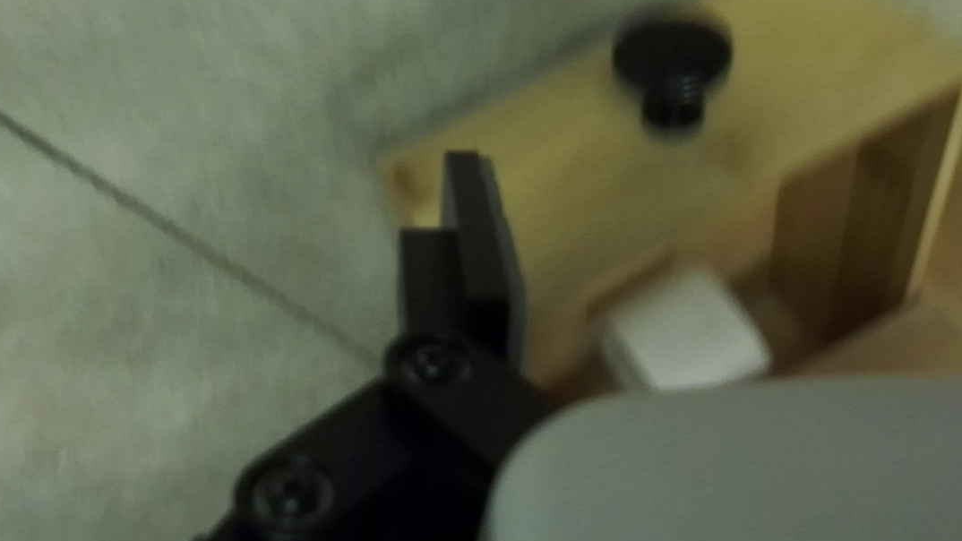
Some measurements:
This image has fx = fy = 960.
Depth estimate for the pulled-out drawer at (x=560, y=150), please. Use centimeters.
It's 26.9 centimeters away.
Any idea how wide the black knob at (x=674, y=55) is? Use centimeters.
About 2.8 centimeters.
